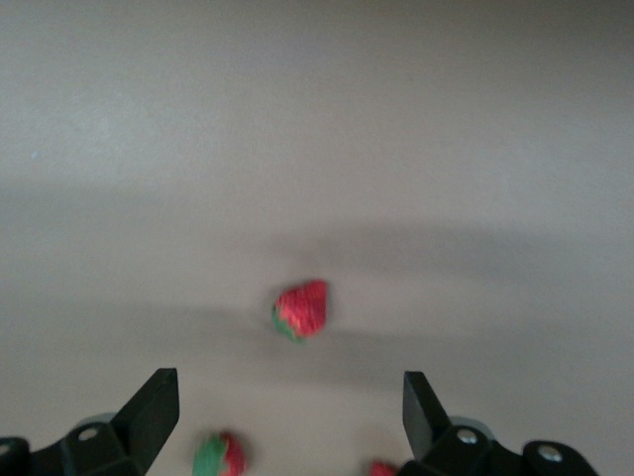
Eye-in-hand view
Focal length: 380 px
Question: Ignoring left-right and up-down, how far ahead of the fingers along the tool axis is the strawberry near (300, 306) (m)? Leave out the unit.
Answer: 0.055

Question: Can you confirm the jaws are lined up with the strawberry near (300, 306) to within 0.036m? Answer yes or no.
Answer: Yes

